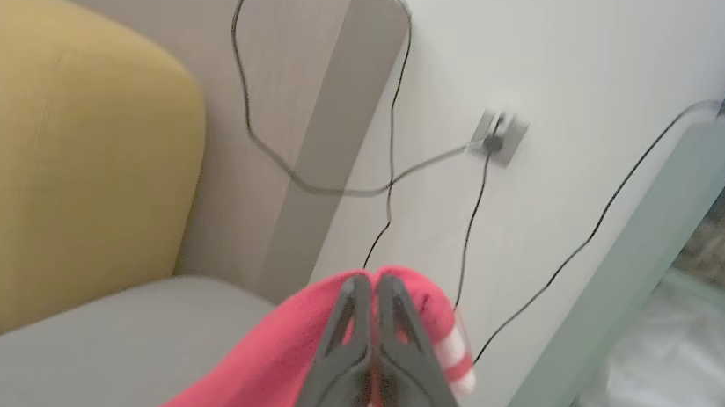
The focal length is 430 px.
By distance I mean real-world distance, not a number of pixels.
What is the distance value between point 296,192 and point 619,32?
25.35 inches

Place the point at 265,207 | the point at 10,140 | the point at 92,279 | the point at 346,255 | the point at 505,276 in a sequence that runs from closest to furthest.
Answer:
1. the point at 10,140
2. the point at 92,279
3. the point at 265,207
4. the point at 505,276
5. the point at 346,255

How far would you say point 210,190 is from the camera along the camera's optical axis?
2.641ft

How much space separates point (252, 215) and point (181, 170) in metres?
0.139

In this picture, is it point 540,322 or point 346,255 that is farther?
point 346,255

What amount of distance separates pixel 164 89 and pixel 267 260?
32.7 centimetres

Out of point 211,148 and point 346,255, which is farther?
point 346,255

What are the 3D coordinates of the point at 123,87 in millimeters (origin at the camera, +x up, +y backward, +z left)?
(155, -596, 319)

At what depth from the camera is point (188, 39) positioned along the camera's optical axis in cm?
80.0

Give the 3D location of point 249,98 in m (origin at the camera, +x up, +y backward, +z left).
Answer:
(0.177, -0.759, 0.191)

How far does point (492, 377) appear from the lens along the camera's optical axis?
0.908 metres

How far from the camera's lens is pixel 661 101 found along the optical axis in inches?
30.10

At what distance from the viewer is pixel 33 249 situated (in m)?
0.562

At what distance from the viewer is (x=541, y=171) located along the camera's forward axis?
2.769 ft

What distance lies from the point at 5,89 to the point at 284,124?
37.0cm

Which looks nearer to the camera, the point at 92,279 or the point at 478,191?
the point at 92,279

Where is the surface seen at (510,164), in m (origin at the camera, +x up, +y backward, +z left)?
(0.076, -0.863, -0.296)

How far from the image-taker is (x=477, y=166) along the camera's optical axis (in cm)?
88.6

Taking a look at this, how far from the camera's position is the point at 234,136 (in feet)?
2.547

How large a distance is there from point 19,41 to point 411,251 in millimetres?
740

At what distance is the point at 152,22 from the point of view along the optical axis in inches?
32.80

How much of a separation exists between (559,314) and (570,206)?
22.3 cm

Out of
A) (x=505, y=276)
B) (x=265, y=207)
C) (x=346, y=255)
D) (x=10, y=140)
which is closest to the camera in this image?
(x=10, y=140)
